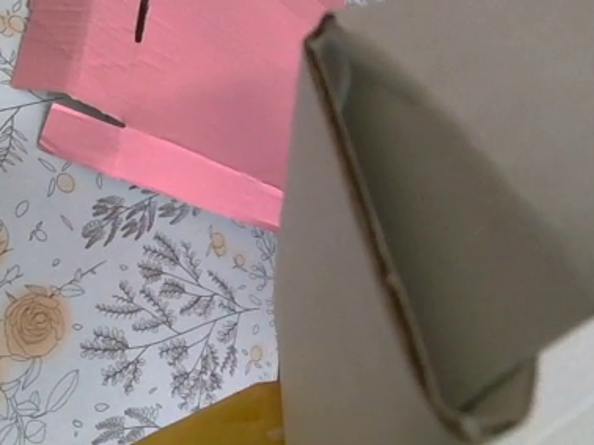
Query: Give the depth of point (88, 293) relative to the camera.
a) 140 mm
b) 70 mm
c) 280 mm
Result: c)
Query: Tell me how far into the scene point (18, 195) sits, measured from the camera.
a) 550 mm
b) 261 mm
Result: b)
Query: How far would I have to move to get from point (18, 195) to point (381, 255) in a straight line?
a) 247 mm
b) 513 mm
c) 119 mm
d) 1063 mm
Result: a)
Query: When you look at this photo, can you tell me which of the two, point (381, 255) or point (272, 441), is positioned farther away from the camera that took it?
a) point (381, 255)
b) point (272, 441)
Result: b)
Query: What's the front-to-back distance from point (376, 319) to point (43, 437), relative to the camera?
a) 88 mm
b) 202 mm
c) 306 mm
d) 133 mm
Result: b)
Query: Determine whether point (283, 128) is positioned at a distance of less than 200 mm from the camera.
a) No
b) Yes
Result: a)
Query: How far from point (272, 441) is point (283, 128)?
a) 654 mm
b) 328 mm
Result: b)
